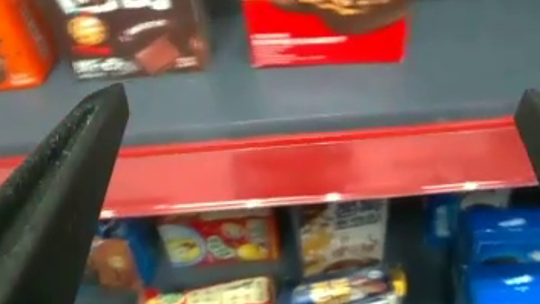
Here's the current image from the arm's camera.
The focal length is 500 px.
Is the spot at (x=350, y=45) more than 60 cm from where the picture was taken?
No.
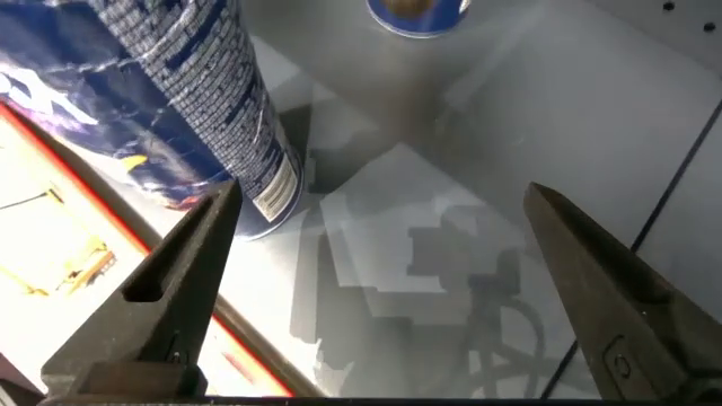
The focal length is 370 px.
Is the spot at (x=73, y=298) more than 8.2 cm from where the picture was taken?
Yes.
